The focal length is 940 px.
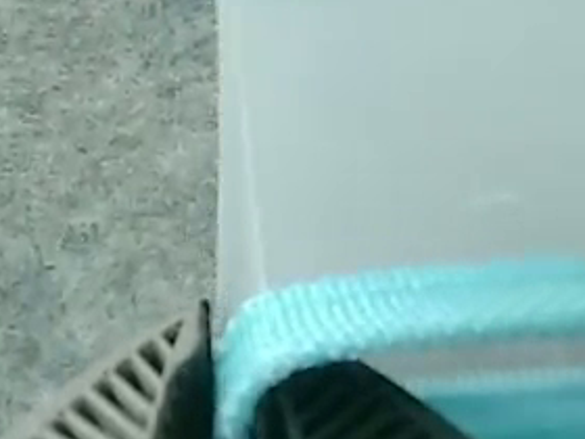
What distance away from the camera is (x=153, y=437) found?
101 millimetres

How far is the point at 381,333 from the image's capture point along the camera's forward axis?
4.42 inches

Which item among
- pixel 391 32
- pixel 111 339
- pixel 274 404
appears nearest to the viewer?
pixel 274 404

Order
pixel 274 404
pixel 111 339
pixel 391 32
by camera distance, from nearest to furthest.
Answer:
pixel 274 404 < pixel 111 339 < pixel 391 32

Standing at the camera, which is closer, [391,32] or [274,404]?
[274,404]

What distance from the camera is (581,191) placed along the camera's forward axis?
0.215m

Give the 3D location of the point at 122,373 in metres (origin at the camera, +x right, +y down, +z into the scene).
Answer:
(-0.020, 0.018, 0.113)

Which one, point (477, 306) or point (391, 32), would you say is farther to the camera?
point (391, 32)

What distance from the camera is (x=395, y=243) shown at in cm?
20.4

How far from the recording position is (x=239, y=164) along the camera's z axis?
0.225m

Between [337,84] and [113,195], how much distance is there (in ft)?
0.201

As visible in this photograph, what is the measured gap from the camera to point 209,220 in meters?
0.226

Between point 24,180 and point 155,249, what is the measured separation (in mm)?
40

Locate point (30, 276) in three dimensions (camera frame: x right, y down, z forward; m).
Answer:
(-0.061, 0.013, 0.222)

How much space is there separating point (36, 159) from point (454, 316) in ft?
0.494

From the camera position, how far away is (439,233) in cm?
20.6

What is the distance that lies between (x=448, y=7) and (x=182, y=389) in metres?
0.165

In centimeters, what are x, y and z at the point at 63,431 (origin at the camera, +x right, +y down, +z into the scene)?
(-2.4, 2.3, 10.3)

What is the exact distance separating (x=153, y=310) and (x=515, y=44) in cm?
11.3

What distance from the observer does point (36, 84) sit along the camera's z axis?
251mm

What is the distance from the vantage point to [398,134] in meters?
0.224

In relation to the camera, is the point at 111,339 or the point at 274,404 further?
the point at 111,339

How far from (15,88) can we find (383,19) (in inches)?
3.89
